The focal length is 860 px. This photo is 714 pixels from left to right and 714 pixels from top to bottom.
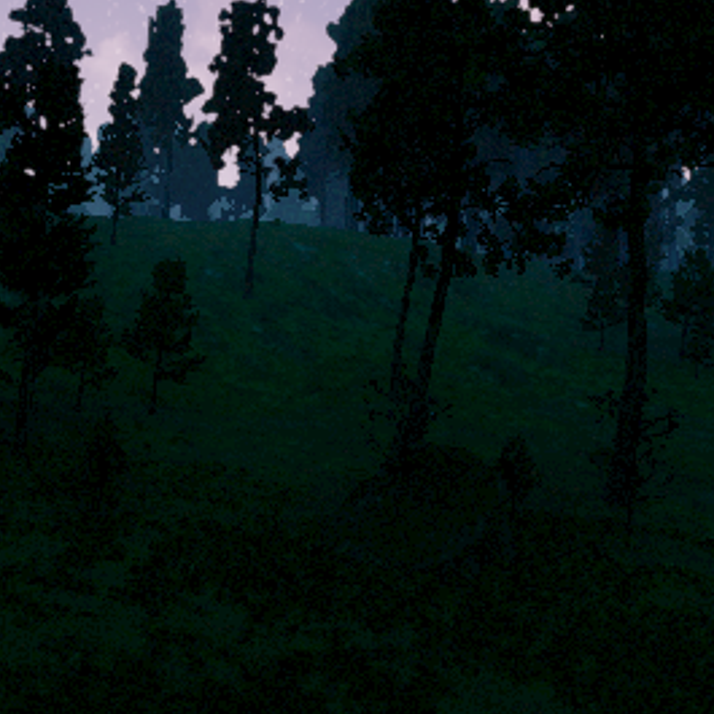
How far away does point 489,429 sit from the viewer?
53.8m

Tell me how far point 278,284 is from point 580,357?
26.5m

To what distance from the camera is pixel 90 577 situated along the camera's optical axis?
954 inches

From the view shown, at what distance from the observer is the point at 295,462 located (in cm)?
4295

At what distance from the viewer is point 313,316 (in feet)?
240

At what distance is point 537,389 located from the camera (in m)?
64.9

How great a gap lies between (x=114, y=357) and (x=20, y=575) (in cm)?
3517

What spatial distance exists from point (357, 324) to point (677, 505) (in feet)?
120

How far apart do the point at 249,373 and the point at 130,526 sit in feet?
99.7

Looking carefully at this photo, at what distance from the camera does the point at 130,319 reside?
2517 inches

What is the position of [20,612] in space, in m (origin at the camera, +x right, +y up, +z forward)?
(-8.45, -6.39, 20.60)

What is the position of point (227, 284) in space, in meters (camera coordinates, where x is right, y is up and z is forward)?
(-11.89, 6.47, 75.90)

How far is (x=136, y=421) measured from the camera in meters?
43.4

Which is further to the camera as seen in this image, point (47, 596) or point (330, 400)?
point (330, 400)

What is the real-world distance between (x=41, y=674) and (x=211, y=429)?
29.2 meters

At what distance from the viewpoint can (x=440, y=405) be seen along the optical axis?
57690 mm

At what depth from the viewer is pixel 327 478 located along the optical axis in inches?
1608

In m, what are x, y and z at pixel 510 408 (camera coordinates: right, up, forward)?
(9.70, -3.38, 58.90)

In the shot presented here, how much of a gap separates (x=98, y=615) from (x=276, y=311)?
170ft
